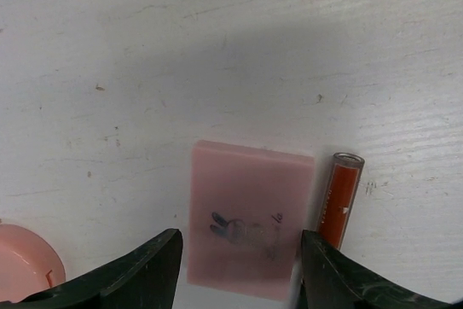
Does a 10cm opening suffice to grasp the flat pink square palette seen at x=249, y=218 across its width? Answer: Yes.
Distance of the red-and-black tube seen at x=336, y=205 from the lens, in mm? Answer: Approx. 141mm.
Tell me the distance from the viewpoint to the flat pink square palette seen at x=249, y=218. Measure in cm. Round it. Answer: Approx. 15cm.
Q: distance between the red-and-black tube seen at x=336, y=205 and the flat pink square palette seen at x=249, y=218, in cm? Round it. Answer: Approx. 4cm.
